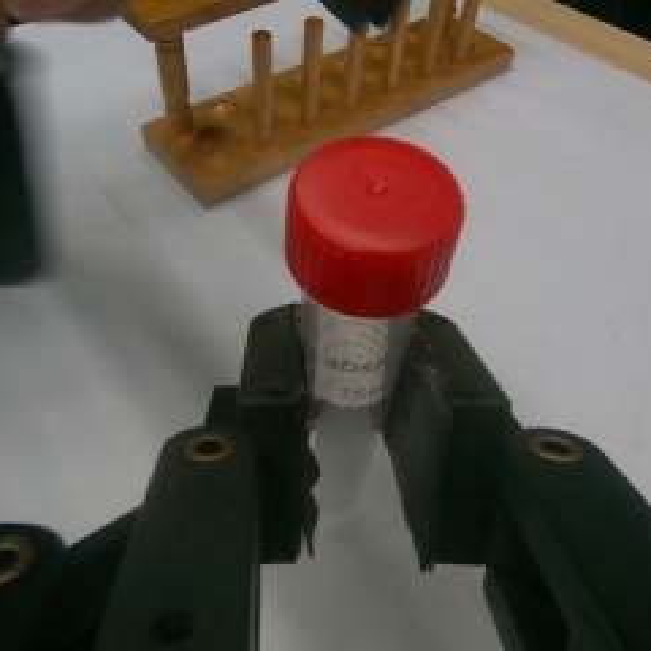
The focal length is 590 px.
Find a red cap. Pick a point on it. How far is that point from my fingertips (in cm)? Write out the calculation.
Where the fingertips would meet: pixel (335, 359), depth: about 11.2 cm
Red cap: pixel (375, 210), depth: about 5.9 cm
Ahead = object depth - fingertip depth = 5.9 - 11.2 = -5.3 cm
Right of the fingertips: about 0.0 cm
Down from the fingertips: about -1.8 cm
Distance = sqrt(ahead^2 + right^2 + down^2) = sqrt((-5.3)^2 + 0.0^2 + (-1.8)^2) = 5.6 cm
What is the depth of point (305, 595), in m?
0.190
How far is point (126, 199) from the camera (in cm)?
31.2
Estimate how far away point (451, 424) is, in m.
0.072
